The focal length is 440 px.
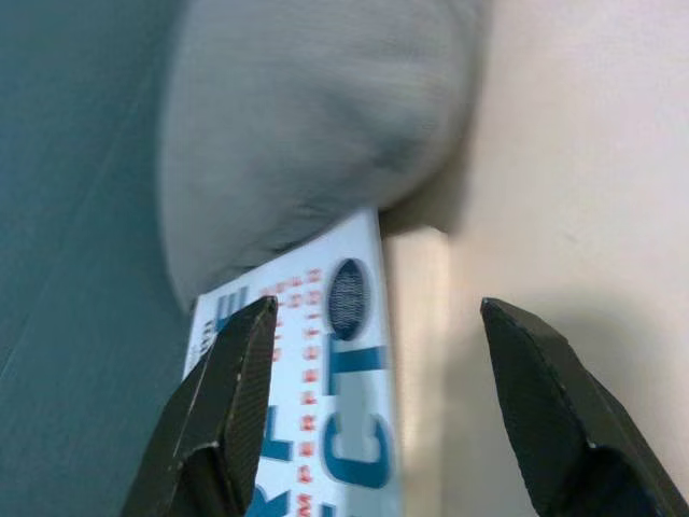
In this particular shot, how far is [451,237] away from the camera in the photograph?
16.9 centimetres

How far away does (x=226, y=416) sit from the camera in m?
0.07

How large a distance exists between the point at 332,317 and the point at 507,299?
6.4 centimetres

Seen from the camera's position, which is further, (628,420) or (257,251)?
(257,251)

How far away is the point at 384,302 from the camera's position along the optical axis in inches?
6.02

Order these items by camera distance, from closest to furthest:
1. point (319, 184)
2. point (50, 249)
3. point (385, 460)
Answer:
point (385, 460), point (319, 184), point (50, 249)

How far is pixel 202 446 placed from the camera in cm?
6.6

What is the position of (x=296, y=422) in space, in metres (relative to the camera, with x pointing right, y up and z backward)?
(-0.018, -0.063, -0.170)

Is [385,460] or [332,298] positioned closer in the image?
[385,460]

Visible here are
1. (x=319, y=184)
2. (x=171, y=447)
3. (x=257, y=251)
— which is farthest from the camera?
(x=257, y=251)

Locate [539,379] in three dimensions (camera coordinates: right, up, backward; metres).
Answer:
(0.036, -0.022, -0.081)

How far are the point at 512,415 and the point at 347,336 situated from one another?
77 mm

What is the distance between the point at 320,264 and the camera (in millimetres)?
185

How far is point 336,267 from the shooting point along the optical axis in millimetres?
176

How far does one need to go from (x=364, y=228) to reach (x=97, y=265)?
8.85 inches

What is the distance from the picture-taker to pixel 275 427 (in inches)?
7.09

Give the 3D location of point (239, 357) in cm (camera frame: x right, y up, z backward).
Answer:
(-1.9, -1.9, -8.3)

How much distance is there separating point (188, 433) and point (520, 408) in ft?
0.20

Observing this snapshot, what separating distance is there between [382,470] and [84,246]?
264 mm

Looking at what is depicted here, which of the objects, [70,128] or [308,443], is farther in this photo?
[70,128]

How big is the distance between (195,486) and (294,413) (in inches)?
4.32

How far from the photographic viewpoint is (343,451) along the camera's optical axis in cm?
14.6

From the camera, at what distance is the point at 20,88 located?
0.30 m
